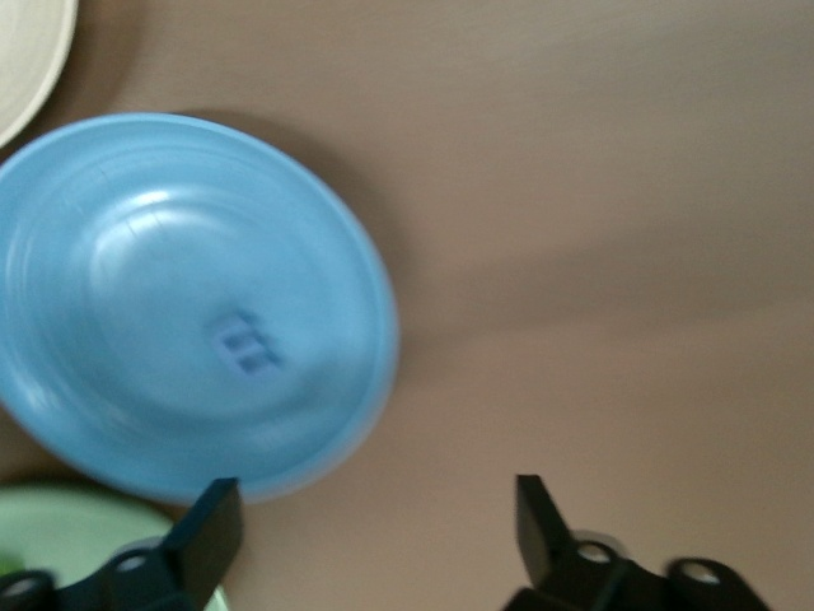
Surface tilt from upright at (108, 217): 84 deg
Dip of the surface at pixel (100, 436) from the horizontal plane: 39 deg
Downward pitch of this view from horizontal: 68 deg
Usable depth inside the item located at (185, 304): 2.2 cm
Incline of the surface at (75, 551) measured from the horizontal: 3 deg
